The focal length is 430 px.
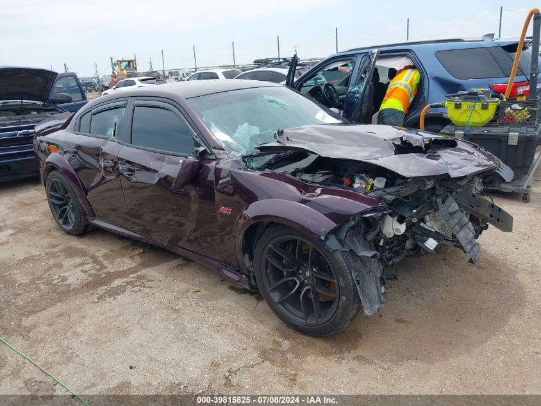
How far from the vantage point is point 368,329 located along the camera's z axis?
112 inches

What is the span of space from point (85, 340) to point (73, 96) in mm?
7161

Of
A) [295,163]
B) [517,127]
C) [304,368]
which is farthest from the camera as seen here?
[517,127]

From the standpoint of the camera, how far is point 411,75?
18.0ft

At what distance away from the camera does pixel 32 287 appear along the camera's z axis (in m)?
3.76

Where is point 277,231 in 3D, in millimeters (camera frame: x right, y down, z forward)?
(48, 186, 2762)

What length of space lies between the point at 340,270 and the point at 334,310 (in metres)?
0.28

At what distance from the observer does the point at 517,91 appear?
5.22 meters

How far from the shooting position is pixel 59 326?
314 centimetres

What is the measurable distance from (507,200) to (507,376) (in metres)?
3.31

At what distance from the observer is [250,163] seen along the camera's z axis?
9.97ft

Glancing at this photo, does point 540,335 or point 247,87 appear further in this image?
point 247,87

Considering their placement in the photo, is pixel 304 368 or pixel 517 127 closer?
pixel 304 368

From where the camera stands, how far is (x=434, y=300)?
3151 mm

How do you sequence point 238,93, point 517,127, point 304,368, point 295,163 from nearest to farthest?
point 304,368 < point 295,163 < point 238,93 < point 517,127

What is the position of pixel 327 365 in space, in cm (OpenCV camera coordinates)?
(34, 96, 254)

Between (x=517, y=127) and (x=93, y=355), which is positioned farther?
(x=517, y=127)

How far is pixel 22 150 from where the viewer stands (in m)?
6.89

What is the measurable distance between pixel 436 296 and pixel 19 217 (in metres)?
5.26

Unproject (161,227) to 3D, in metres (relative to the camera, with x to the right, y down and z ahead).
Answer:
(-0.93, 0.21, 3.65)

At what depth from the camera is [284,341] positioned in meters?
2.79

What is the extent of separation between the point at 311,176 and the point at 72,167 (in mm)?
2870

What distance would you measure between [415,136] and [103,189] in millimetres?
2891
